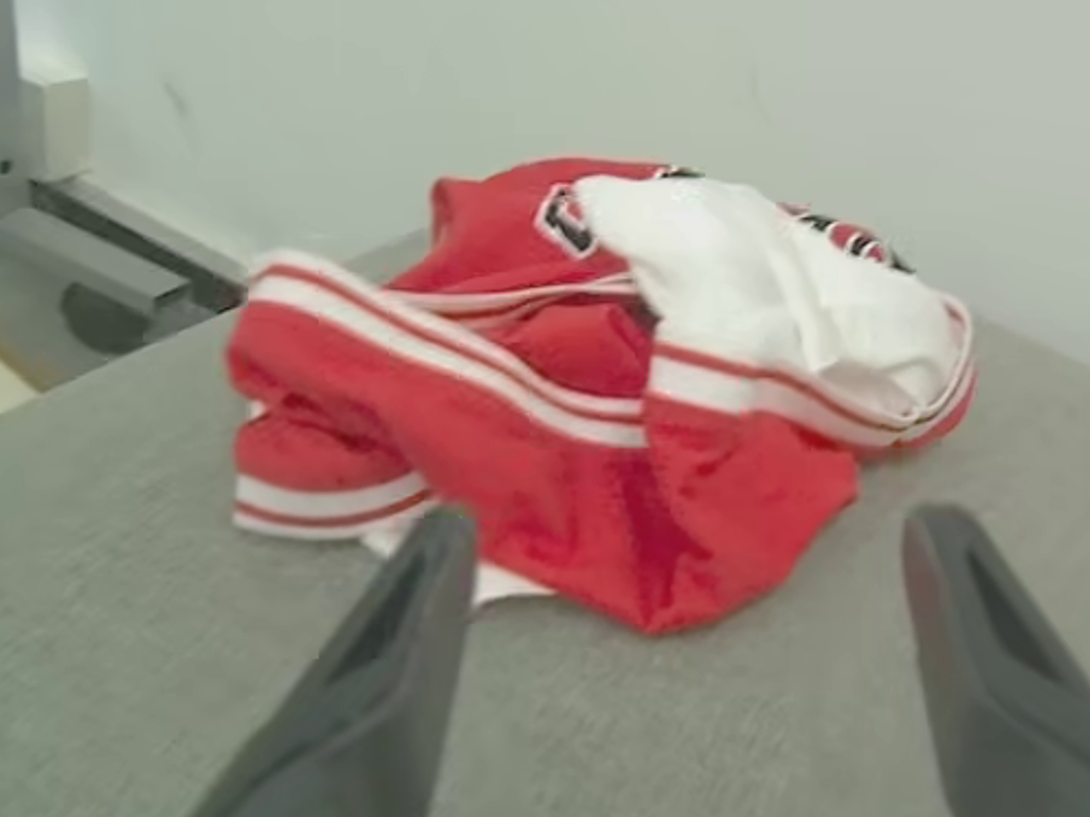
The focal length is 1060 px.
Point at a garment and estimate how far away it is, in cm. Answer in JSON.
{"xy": [724, 359], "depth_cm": 27.7}
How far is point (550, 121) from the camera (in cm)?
71.8
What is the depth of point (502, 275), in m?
0.333
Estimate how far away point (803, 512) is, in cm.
29.2
